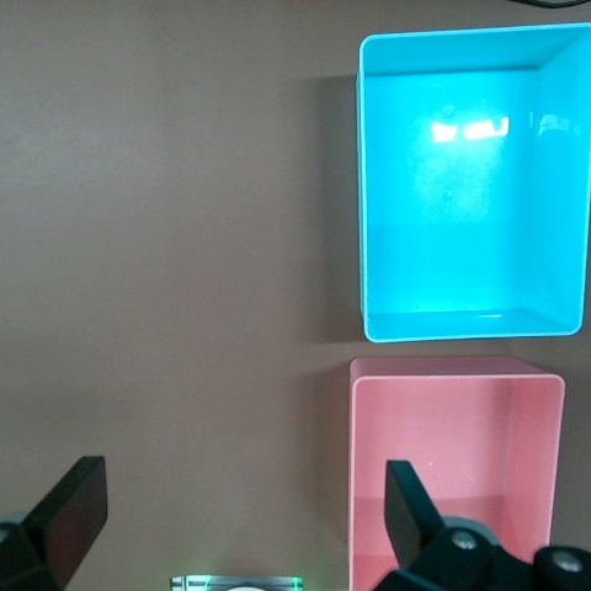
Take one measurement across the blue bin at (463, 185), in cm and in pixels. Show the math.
Real size: about 32.4 cm
Edge pixels: (479, 30), (484, 338)
Size in pixels = sqrt((484 - 479)^2 + (338 - 30)^2) = 308 px
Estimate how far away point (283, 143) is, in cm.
59.1
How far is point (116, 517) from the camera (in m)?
0.692
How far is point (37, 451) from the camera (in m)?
0.676
